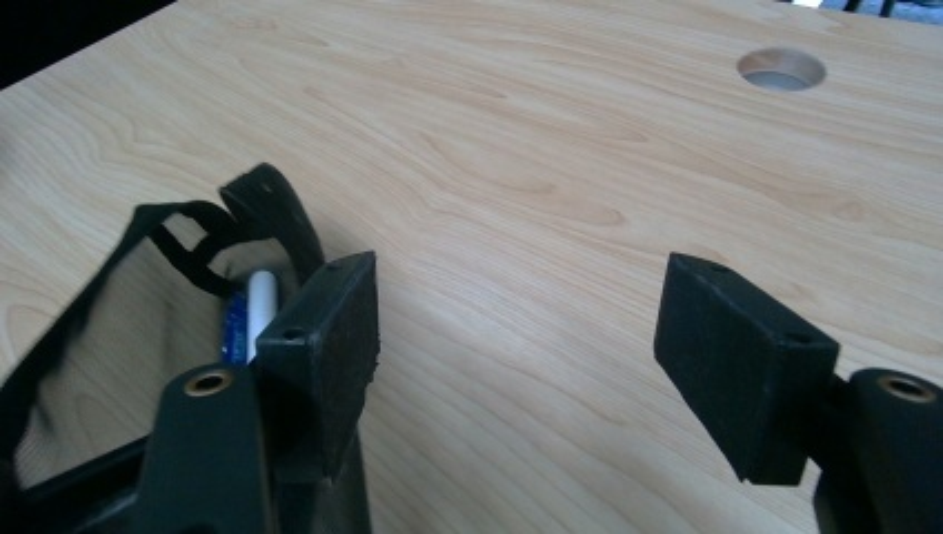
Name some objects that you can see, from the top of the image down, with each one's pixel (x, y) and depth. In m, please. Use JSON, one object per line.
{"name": "white marker", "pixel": [261, 285], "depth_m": 0.234}
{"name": "blue object", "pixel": [234, 343], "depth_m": 0.221}

